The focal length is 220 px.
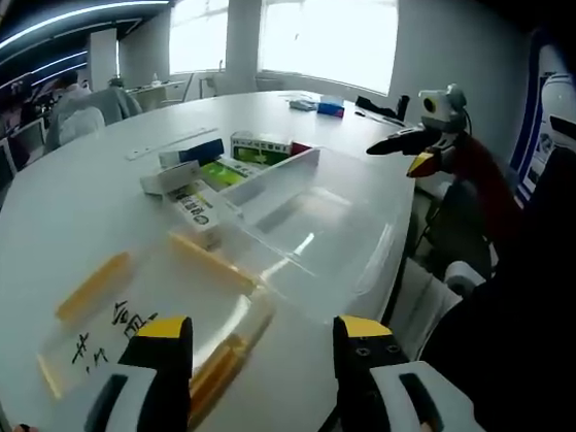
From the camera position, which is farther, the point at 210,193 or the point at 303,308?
the point at 210,193

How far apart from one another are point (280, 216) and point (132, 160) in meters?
0.399

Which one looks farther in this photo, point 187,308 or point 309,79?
point 309,79

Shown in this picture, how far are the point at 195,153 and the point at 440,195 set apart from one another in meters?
1.175

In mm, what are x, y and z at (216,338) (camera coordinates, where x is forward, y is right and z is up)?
(156, -58, -104)

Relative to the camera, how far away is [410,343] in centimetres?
27.3

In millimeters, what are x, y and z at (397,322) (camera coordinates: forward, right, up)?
(309, 193, -180)

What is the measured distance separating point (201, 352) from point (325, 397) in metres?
0.111

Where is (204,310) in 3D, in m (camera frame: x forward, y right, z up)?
(0.175, -0.075, -0.087)

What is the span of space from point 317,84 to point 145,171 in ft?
7.875

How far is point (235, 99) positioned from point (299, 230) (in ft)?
3.595

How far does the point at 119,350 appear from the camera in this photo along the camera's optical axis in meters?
0.115

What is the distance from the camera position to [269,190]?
1.181ft

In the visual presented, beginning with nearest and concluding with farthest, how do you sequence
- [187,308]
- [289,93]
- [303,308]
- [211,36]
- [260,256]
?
1. [187,308]
2. [303,308]
3. [260,256]
4. [289,93]
5. [211,36]

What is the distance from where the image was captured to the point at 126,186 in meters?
0.329

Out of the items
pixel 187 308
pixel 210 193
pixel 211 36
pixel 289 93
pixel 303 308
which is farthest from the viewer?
pixel 211 36

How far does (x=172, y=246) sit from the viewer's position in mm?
231

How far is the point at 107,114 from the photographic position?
32.40 inches

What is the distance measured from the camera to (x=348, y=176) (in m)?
0.445

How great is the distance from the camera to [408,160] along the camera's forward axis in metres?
0.618

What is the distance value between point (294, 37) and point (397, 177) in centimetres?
260.7

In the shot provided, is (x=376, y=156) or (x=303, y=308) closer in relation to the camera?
(x=303, y=308)

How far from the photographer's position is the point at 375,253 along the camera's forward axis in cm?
27.7
